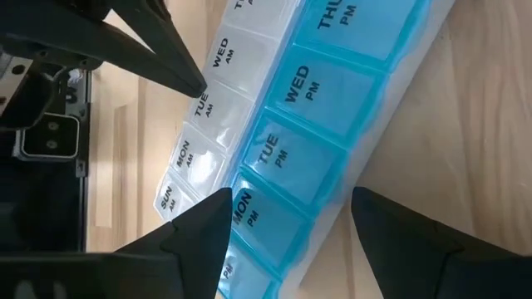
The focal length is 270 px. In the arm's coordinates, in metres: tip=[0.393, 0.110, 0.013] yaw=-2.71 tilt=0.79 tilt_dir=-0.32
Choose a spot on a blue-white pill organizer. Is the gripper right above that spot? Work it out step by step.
Blue-white pill organizer: at (314, 59)
Where the gripper would land: (293, 196)
Error right in the picture ≈ 0.013 m
Error up in the picture ≈ 0.054 m
Picture right, in the arm's axes = (cos(yaw), sin(yaw)) = (cos(-2.71), sin(-2.71)) = (-0.908, -0.418)
Picture up, in the arm's axes = (-sin(yaw), cos(yaw)) = (0.418, -0.908)
Move = error right · picture right + error up · picture up = 0.013 · (-0.908, -0.418) + 0.054 · (0.418, -0.908) = (0.011, -0.054) m
New position = tip + move = (0.393, 0.110) + (0.011, -0.054) = (0.404, 0.056) m
Distance to move = √(0.011² + (-0.054)²) = 0.055 m
Lined up (within 0.02 m)? 0.055 ≥ 0.02, so no
